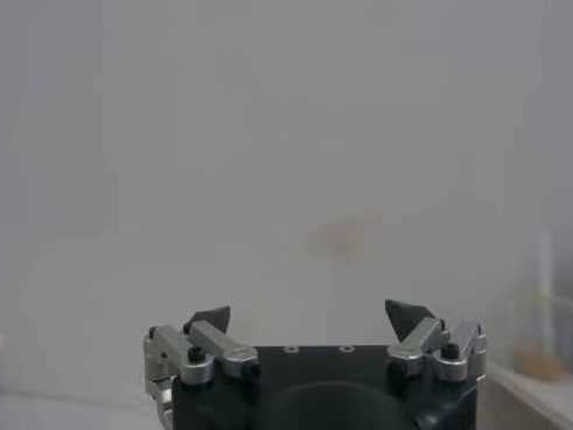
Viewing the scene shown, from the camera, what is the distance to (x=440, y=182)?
656mm

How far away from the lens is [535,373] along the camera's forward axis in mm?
548

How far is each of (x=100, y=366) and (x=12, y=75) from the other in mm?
500

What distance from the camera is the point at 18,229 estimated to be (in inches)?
24.70

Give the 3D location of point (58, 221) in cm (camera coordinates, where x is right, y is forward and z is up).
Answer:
(-37.3, 63.2, -1.1)

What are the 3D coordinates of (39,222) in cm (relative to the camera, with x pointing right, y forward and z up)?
(-40.5, 63.0, -1.3)

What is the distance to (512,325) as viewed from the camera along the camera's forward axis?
25.73 inches

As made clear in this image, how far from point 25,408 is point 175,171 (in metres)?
0.420

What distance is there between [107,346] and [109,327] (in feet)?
0.098

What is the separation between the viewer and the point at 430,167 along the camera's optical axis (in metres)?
0.656

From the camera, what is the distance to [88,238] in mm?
632

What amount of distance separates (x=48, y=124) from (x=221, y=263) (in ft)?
1.205

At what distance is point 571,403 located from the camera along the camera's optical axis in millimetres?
466

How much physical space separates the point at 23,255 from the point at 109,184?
0.178 metres

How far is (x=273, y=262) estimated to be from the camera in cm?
64.0

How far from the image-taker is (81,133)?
25.25 inches

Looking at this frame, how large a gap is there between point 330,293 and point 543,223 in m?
0.394

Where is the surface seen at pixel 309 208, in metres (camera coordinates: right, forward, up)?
(0.039, 0.646, 0.010)
